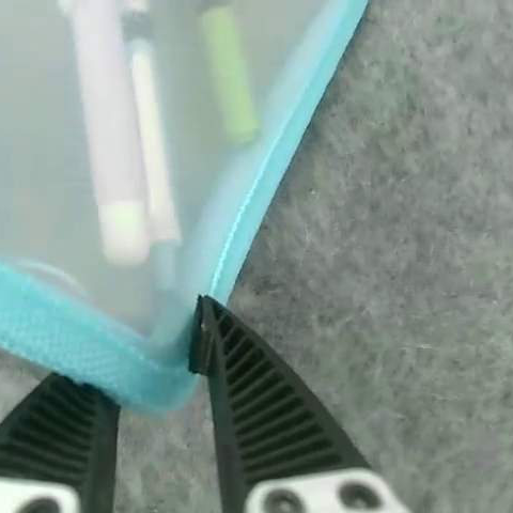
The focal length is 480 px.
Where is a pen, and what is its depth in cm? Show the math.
Pixel: (111, 125)
Opposite edges: (85, 134), (138, 125)
Size in pixels = sqrt((138 - 85)^2 + (134 - 125)^2) = 54 px
True size ≈ 1.7 cm
Depth = focal length * true size / size in pixels = 480 * 1.7 / 54 = 15.1 cm
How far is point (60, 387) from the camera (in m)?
0.097
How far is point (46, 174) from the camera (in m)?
0.150
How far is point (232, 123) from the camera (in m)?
0.170
